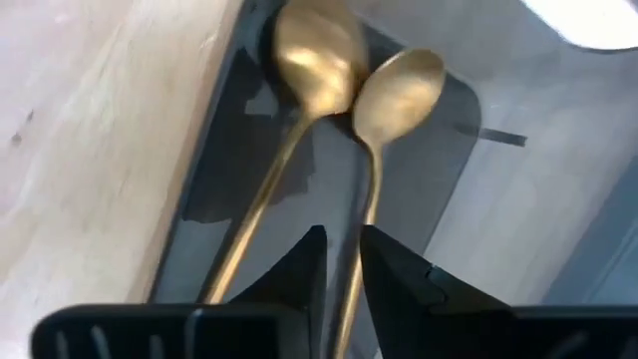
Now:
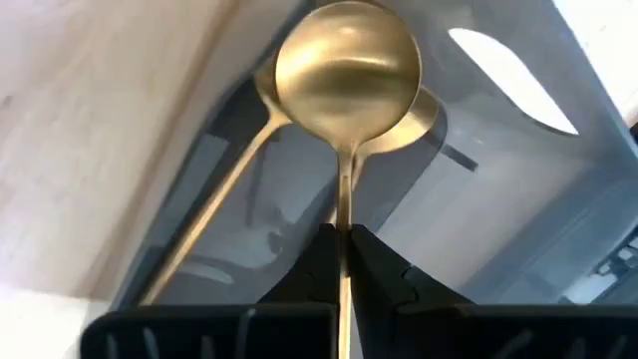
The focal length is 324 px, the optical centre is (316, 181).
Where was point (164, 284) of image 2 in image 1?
hidden
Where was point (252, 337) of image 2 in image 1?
on the gripper
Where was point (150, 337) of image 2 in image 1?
on the gripper
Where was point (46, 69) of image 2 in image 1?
[67, 75]
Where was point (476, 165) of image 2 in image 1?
[525, 139]
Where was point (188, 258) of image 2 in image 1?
[231, 286]
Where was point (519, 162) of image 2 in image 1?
[573, 131]
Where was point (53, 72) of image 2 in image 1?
[74, 78]
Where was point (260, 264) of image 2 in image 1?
hidden
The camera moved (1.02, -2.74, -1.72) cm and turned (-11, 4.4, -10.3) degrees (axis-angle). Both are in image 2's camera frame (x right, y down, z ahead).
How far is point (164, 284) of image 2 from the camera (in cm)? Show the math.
Match in image 1: hidden, so can't triangulate
Estimated depth ≈ 15.9 cm
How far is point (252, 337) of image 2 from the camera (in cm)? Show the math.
Match in image 1: it moves with the camera, so can't triangulate
Estimated depth ≈ 3.5 cm
